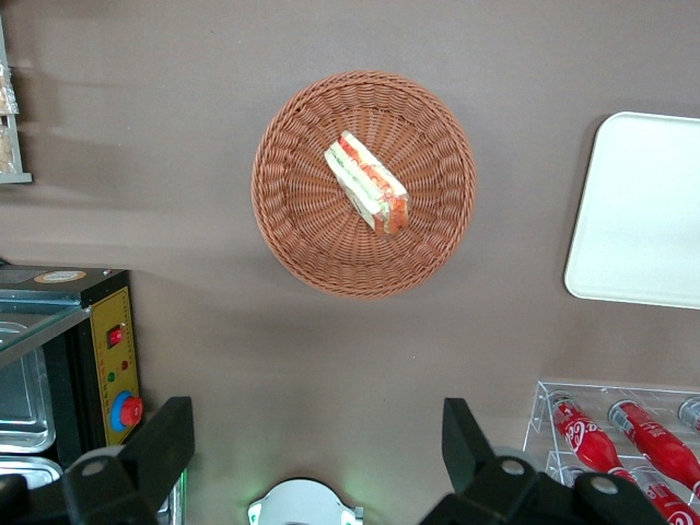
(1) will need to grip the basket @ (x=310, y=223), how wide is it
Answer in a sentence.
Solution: The width across the basket @ (x=310, y=223) works out to 29.1 cm.
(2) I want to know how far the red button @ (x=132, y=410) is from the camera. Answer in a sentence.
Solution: The estimated depth of the red button @ (x=132, y=410) from the camera is 62.4 cm.
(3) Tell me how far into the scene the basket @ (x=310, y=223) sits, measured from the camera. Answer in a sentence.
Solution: The range from the camera to the basket @ (x=310, y=223) is 60.9 cm.
